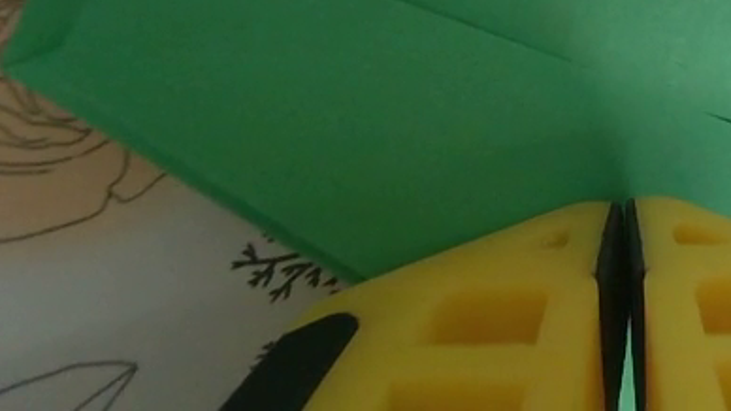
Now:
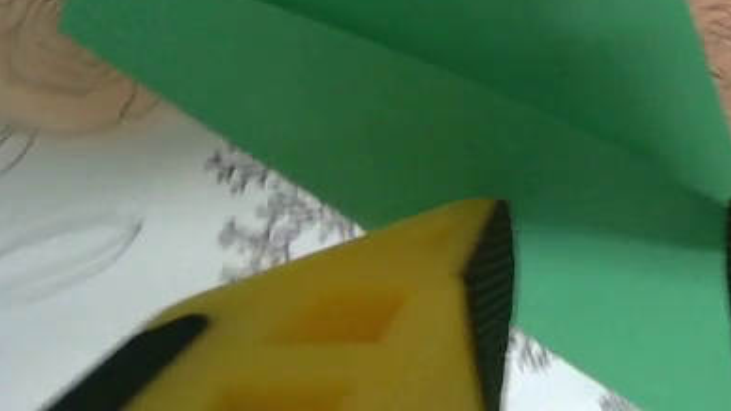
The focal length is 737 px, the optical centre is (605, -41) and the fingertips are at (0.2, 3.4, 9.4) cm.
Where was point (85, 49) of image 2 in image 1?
[48, 99]
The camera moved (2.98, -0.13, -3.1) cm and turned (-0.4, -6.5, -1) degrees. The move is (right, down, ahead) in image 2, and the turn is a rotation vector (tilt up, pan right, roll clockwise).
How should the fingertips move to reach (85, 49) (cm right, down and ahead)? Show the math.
Match in image 1: (48, 99)
Lens distortion: small
Corrected for the turn = (48, 99) rotated by (0.4, 6.5, 1) degrees = (168, 75)
Parallax in x = 168 - 85 = 83 px
Pixels from centre = 168 - 605 = -437 px
Depth = (focal length * move right - pixels from centre * move ahead) / parallax = (737 * 2.98 - (-437) * (-3.1)) / 83 = (2196.26 - 1354.7) / 83 = 841.56 / 83 = 10.1 cm
Right of the camera = (x - centre x) * depth / focal length = (85 - 605) * 10.1 / 737 = -7.1 cm
Down from the camera = (y - centre y) * depth / focal length = (49 - (-41)) * 10.1 / 737 = 1.2 cm
From the fingertips = (right, down, depth) - fingertips = (-7.1, 1.2, 10.1) - (0.2, 3.4, 9.4) = (-7.3, -2.2, 0.7) cm
Would closing now pinch that exact spot? no
